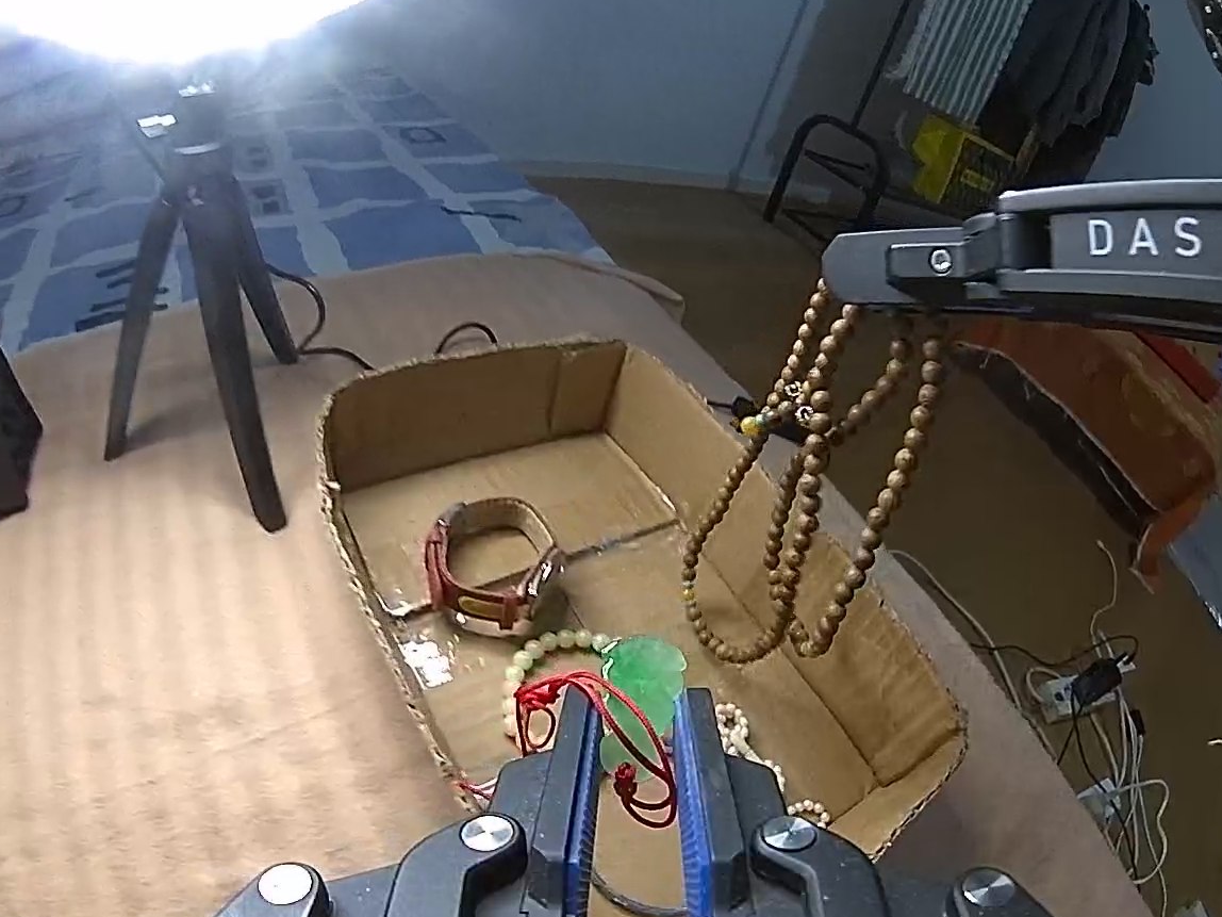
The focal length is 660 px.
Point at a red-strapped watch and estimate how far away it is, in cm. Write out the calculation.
Pixel: (514, 605)
Edges: (427, 537), (556, 580)
Span in pixels = sqrt((556 - 427)**2 + (580 - 537)**2) = 136 px
Real span ~ 5.7 cm
Distance = focal length * real span / span in pixels = 660 * 5.7 / 136 = 27.7 cm
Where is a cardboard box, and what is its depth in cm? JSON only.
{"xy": [591, 432], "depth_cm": 36.8}
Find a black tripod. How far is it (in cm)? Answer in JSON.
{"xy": [201, 197], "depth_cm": 20.1}
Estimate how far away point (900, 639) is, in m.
0.248
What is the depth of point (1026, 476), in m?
1.182
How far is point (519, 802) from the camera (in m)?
0.087
